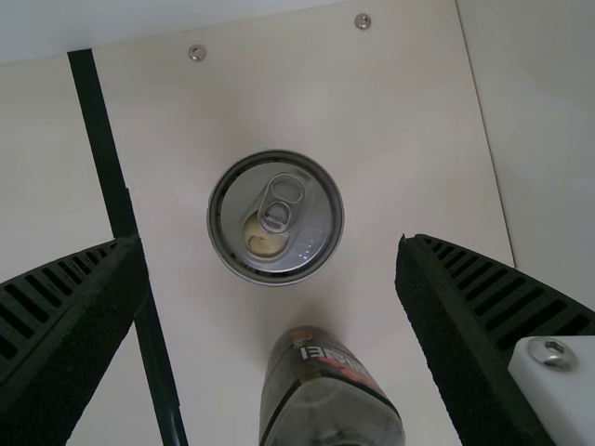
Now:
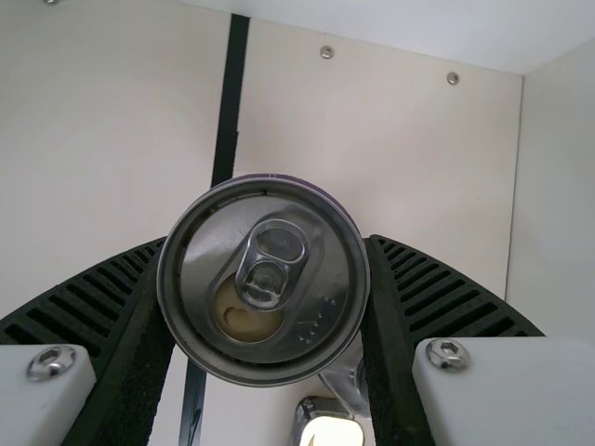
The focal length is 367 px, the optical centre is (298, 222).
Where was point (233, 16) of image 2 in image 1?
[70, 54]
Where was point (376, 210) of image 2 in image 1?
hidden
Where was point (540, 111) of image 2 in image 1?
[483, 20]
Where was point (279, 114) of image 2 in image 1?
[166, 147]
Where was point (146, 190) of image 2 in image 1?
hidden
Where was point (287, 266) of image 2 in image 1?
moved
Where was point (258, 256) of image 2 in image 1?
moved
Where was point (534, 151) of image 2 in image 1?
[491, 74]
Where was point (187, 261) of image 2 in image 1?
moved
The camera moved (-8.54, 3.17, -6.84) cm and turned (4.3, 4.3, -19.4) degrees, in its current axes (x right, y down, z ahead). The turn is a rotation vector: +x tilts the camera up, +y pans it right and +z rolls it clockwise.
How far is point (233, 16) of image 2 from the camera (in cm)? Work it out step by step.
In image 1: (70, 54)
Lens distortion: small
Without the rotation = (70, 54) rotated by (-4.3, -4.3, 19.4) degrees = (106, 9)
Parallax in x = 106 - 233 = -127 px
Pixels from centre = 106 - 298 = -192 px
Depth = (focal length · move right - pixels from centre · move ahead) / parallax = (367 · (-8.54) - (-192) · (-6.84)) / (-127) = (-3134.18 - 1313.28) / (-127) = -4447.46 / (-127) = 35.0 cm
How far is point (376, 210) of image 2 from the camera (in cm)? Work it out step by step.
In image 1: hidden, so can't triangulate
Depth by eye ≈ 36.7 cm
